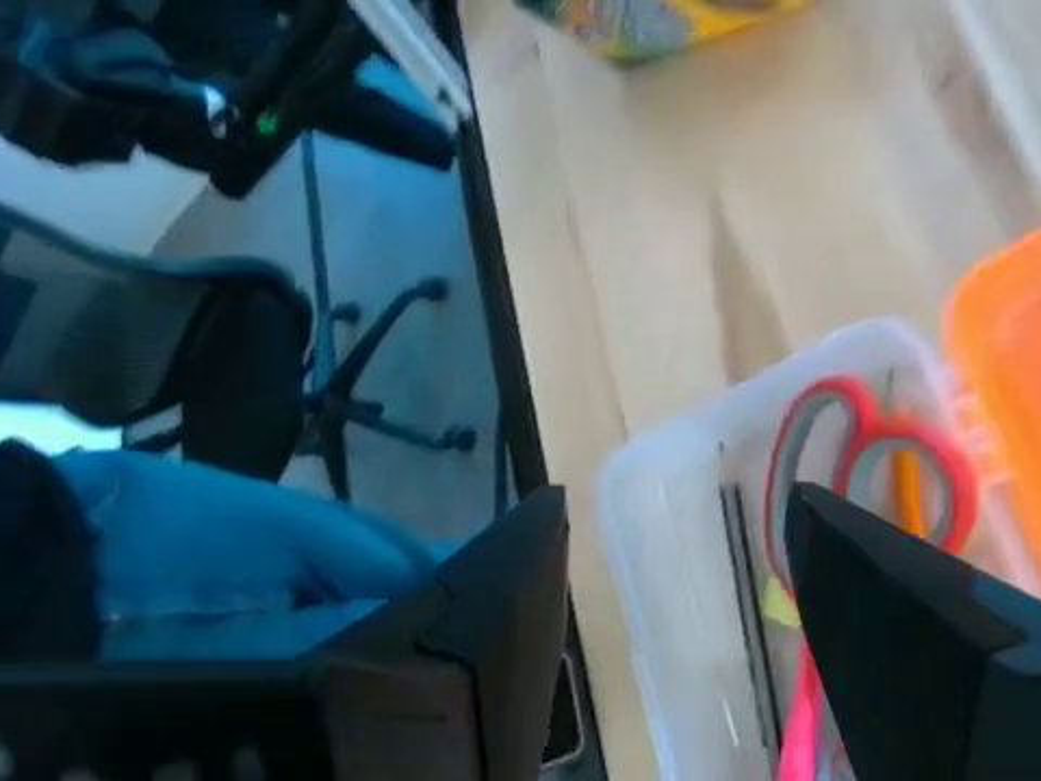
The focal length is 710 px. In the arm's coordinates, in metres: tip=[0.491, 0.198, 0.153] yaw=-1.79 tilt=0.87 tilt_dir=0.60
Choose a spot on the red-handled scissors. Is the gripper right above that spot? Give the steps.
Red-handled scissors: pixel (851, 461)
Spot straight below the gripper: (964, 522)
Offset right in the image ≈ -0.035 m
Offset up in the image ≈ 0.021 m
Image right, in the arm's axes = (cos(yaw), sin(yaw)) = (cos(-1.79), sin(-1.79)) = (-0.217, -0.976)
Image up, in the arm's axes = (-sin(yaw), cos(yaw)) = (0.976, -0.217)
Move = offset right × image right + offset up × image up = -0.035 × (-0.217, -0.976) + 0.021 × (0.976, -0.217) = (0.028, 0.030) m
Target = tip + move = (0.491, 0.198) + (0.028, 0.030) = (0.519, 0.228) m
Distance to move = √(0.028² + 0.030²) = 0.041 m
Lined up (within 0.02 m)? 0.041 ≥ 0.02, so no
